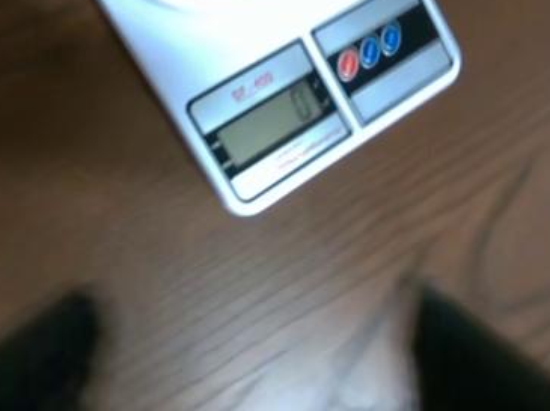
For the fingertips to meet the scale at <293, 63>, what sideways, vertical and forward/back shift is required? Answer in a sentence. Your fingertips get to the scale at <293, 63> if you move the hand 0.017m to the right, 0.001m up and 0.160m forward.
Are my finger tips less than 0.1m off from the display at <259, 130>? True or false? False.
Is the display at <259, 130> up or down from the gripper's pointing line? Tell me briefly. It's down in the gripper's frame.
